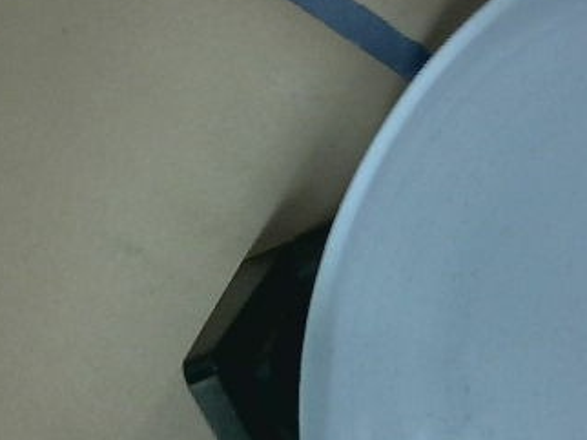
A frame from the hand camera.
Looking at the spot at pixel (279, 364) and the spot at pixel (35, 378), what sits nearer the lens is the spot at pixel (279, 364).
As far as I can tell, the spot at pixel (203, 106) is twenty-three centimetres from the camera.
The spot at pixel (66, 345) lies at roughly twenty-five centimetres from the camera.
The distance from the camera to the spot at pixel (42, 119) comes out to twenty-four centimetres.
